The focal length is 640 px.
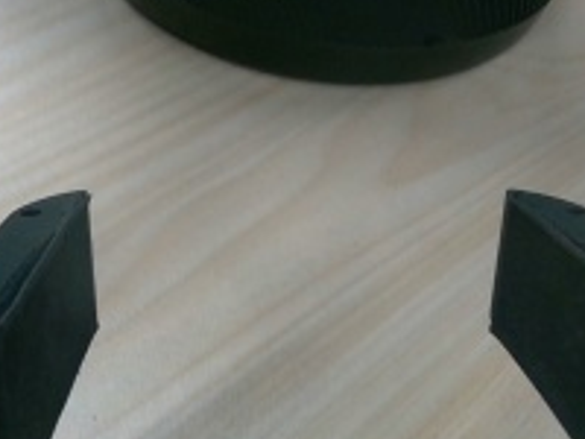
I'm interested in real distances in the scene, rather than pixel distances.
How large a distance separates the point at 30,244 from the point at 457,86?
18.2 centimetres

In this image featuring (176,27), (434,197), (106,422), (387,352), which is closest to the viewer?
(106,422)

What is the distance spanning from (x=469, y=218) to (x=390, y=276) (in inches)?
1.36

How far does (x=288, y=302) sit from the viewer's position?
0.547 ft

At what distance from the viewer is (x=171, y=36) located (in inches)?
8.81

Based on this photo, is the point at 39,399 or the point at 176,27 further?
the point at 176,27

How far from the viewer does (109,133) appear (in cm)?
19.2

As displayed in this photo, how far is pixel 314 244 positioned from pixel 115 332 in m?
0.06

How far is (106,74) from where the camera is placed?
0.21m

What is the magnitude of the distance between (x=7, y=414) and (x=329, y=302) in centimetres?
10.8

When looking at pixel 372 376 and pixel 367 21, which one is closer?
pixel 372 376

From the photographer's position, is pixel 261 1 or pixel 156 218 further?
pixel 261 1

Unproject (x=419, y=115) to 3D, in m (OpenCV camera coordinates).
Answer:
(0.043, -0.035, 0.216)

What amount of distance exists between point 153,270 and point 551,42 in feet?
0.60

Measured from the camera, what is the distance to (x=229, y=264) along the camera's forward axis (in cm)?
17.1

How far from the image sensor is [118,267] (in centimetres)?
16.5

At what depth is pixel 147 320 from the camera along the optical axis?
15.8 centimetres

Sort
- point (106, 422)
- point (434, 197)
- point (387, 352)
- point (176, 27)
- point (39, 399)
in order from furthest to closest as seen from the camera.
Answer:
point (176, 27) > point (434, 197) > point (387, 352) > point (106, 422) > point (39, 399)

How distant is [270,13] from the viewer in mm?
201

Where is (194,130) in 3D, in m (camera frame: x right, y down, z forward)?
(-0.031, -0.028, 0.198)

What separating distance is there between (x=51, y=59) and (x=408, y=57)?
0.394ft

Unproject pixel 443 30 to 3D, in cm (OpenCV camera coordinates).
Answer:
(4.9, -6.2, 21.0)

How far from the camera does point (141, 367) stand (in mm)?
150
